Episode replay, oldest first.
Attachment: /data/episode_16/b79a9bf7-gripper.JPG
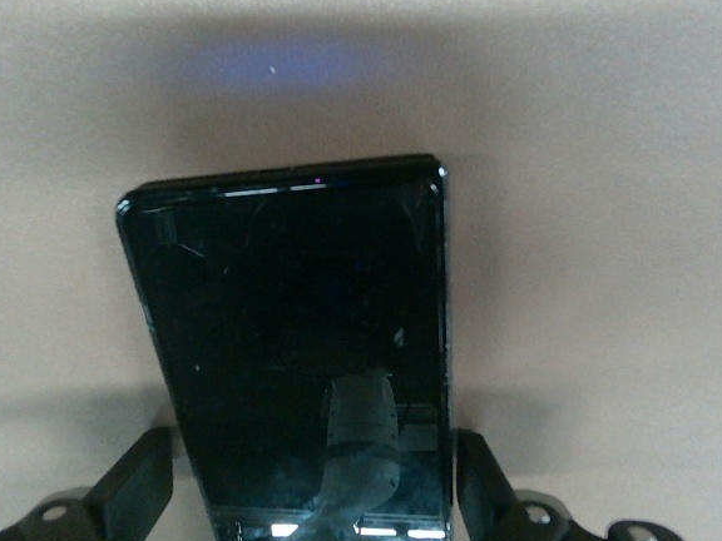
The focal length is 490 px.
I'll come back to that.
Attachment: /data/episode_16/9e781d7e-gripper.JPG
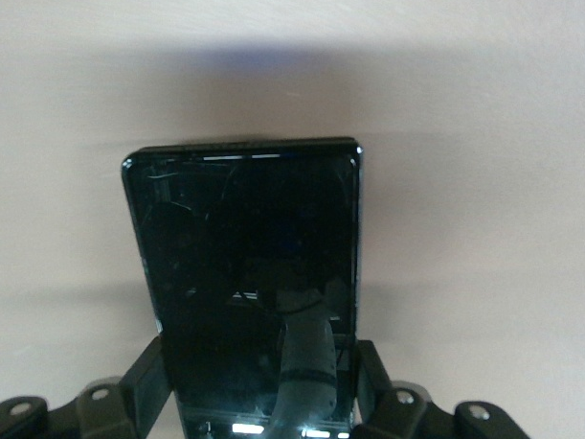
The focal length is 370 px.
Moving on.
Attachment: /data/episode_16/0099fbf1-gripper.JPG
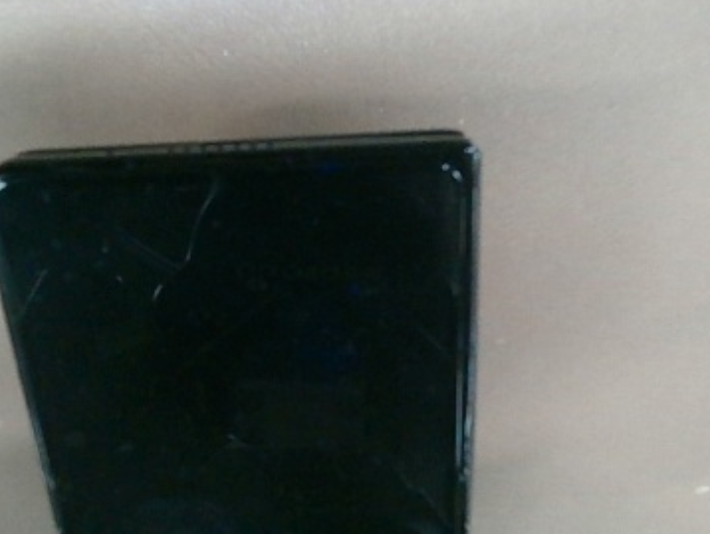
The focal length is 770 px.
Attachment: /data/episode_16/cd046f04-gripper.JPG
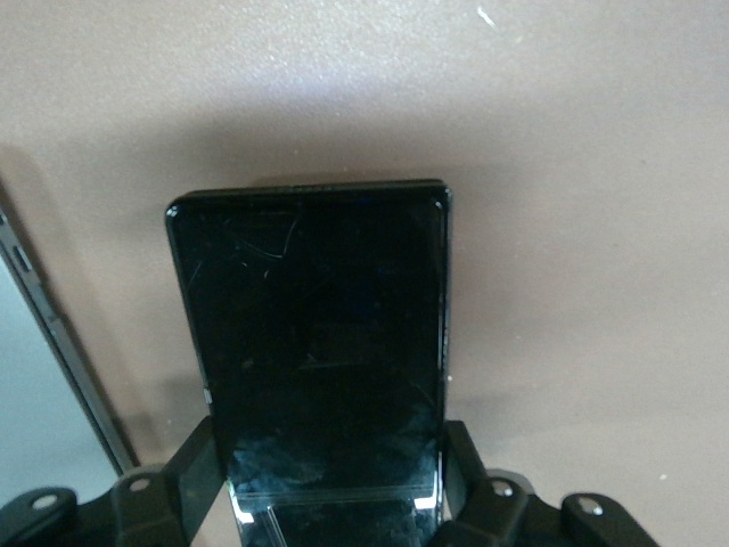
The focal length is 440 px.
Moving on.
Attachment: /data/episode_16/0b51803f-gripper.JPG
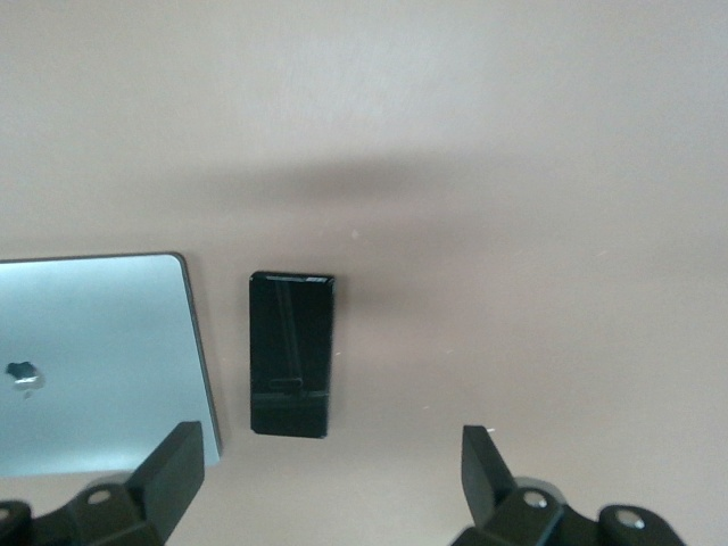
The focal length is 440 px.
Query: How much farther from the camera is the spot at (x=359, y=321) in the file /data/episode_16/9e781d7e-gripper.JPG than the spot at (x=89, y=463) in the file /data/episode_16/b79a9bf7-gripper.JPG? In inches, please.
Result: 1.2
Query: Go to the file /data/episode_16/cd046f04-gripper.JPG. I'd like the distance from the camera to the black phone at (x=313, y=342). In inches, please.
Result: 4.8
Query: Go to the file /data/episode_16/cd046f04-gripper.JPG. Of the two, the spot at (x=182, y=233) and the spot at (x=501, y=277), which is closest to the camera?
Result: spot at (x=182, y=233)
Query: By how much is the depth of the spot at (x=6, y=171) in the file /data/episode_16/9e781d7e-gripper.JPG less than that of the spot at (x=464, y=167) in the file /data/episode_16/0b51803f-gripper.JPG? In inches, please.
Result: 8.1
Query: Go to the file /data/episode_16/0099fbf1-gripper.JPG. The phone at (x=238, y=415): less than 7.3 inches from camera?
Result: yes
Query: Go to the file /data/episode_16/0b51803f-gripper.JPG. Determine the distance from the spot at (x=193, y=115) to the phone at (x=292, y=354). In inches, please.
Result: 8.2
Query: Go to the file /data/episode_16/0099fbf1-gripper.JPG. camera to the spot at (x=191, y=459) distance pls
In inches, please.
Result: 4.9
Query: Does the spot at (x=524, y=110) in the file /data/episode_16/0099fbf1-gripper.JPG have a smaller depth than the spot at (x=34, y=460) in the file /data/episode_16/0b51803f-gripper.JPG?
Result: yes
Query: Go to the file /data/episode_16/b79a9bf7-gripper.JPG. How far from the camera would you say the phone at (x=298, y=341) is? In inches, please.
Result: 4.6
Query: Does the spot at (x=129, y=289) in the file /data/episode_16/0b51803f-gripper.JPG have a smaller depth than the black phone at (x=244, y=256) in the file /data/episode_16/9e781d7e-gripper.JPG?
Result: no
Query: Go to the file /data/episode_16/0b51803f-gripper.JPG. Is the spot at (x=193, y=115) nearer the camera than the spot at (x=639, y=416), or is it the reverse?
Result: spot at (x=193, y=115)
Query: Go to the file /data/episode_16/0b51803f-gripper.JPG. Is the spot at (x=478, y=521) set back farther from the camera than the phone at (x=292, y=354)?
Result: no
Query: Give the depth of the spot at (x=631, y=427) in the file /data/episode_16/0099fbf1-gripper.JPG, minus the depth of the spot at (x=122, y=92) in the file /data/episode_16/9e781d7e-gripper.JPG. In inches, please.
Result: 2.2
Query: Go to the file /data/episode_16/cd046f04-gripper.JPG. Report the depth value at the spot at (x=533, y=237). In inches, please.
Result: 5.3
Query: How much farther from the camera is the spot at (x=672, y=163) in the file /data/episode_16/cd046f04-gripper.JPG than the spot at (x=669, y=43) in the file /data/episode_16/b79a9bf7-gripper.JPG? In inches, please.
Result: 1.1
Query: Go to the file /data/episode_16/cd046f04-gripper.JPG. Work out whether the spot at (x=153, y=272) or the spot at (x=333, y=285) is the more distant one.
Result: spot at (x=153, y=272)
